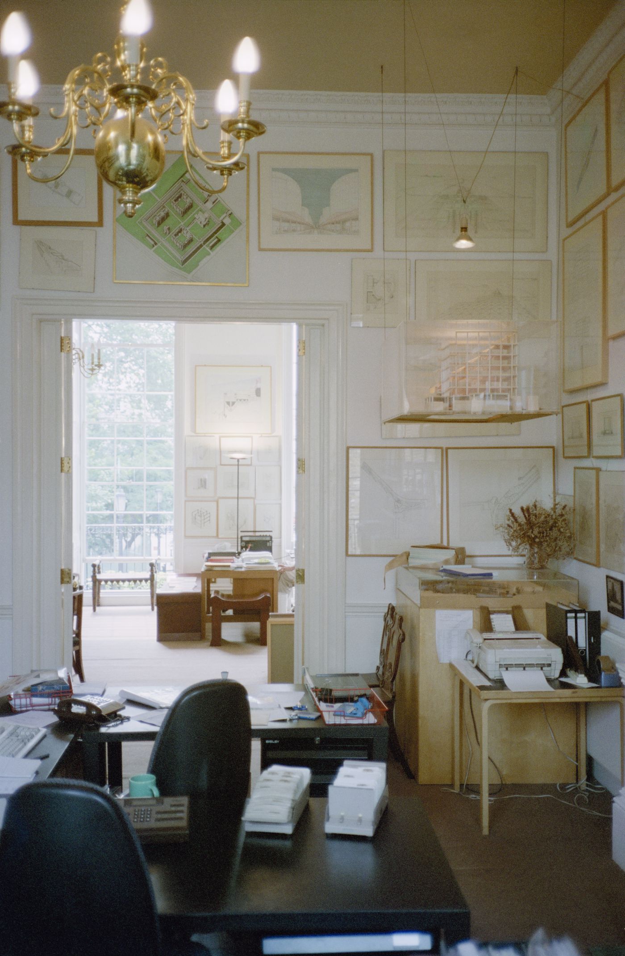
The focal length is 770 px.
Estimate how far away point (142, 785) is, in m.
2.311
